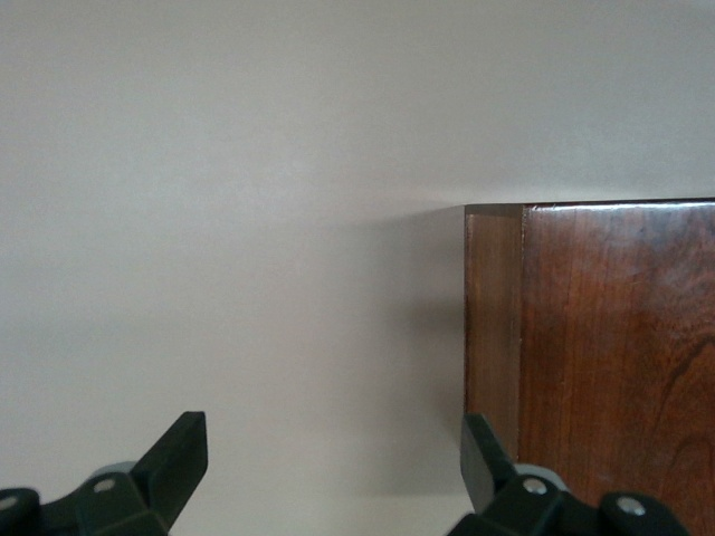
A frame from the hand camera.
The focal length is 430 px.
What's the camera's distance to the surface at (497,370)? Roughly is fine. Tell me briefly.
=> I'd say 43 centimeters.
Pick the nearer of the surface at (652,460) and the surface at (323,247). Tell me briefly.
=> The surface at (652,460) is in front.
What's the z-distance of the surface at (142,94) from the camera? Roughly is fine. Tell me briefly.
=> About 54 centimeters from the camera.
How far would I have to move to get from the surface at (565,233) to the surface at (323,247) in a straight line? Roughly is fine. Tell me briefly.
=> Roughly 30 centimeters.
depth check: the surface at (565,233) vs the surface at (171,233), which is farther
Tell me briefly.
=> I'd go with the surface at (171,233).
